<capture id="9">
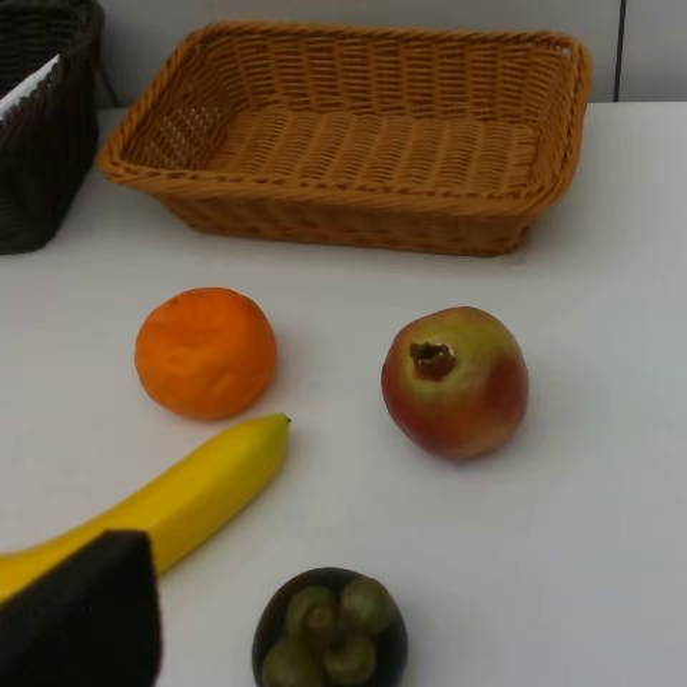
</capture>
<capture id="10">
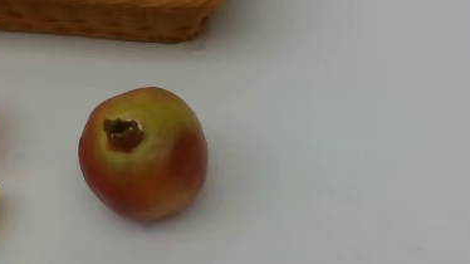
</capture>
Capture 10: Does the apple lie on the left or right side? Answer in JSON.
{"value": "left"}
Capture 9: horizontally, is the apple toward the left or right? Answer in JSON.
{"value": "right"}
